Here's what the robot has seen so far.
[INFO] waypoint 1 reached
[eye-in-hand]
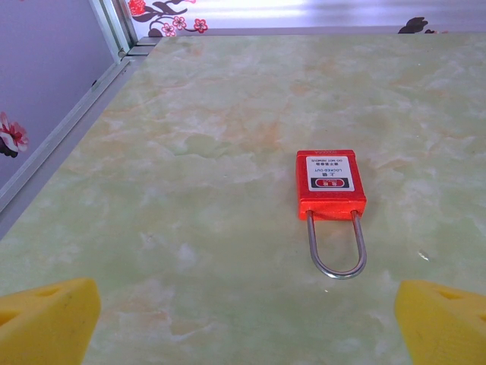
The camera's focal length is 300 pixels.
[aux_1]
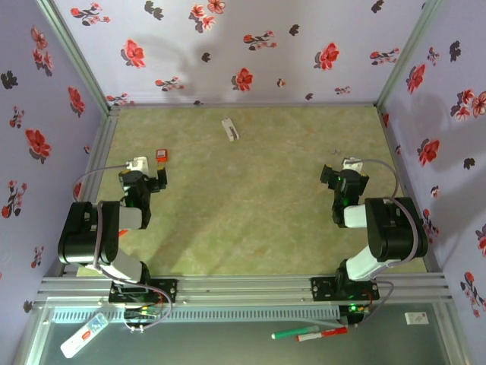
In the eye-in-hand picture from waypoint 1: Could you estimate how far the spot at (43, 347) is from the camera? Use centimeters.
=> 6.8cm
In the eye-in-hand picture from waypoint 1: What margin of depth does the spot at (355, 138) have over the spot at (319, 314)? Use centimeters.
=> 8.5cm
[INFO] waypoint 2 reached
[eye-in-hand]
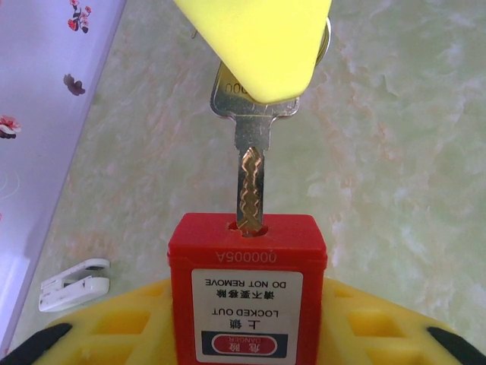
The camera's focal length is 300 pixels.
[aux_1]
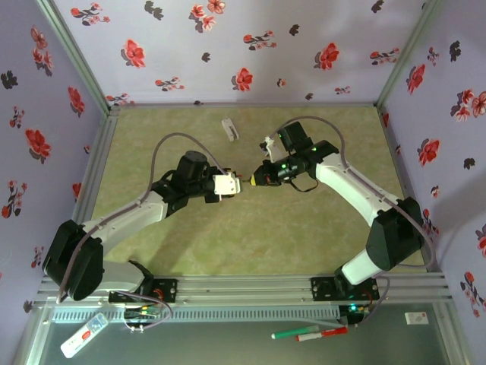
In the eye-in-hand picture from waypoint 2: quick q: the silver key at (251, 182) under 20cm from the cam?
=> yep
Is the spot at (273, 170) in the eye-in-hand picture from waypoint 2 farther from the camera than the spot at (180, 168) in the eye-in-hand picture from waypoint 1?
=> yep
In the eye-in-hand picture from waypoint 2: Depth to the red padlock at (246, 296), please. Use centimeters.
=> 7.3cm
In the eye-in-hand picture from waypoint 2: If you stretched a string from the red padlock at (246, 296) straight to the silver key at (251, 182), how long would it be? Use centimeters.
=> 2.9cm
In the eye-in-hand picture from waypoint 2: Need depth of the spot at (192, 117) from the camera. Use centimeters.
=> 37.9cm
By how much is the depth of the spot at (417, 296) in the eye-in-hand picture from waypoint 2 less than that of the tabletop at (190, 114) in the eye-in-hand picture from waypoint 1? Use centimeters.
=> 8.3cm
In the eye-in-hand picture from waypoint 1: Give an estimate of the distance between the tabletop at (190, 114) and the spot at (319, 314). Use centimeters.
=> 20.3cm
